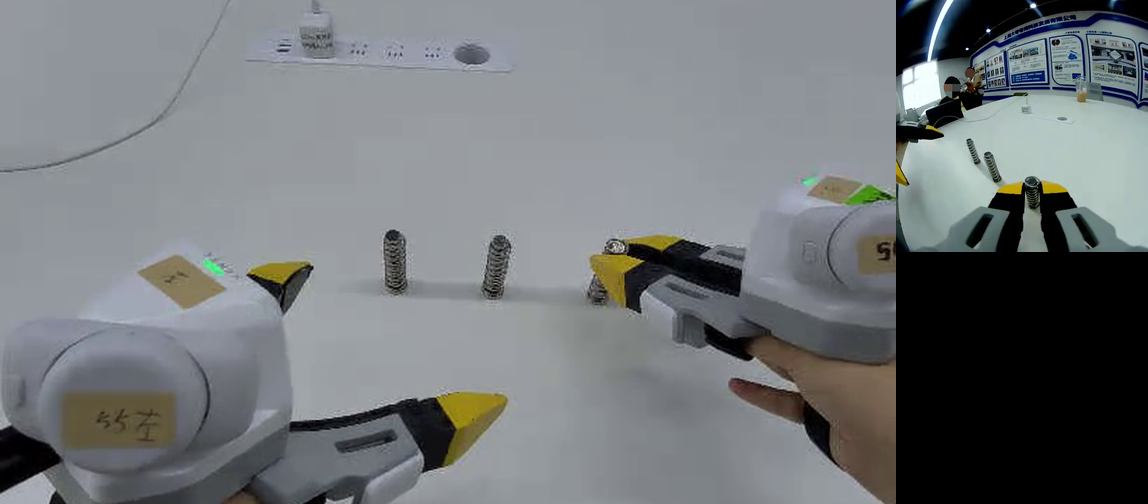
A string stretched from the laptop at (947, 111) to pixel (1039, 129) would measure 53.1 cm.
The distance from the camera to the laptop at (947, 111) comes out to 53.4 cm.
Pixel (1016, 84) sits 274.2 cm from the camera.
In this photo, of pixel (1039, 129) and pixel (1003, 63), the one closer to the camera is pixel (1039, 129).
The distance from the camera to pixel (960, 158) comes out to 23.9 cm.
The distance between the lens and pixel (995, 185) is 16.5 cm.
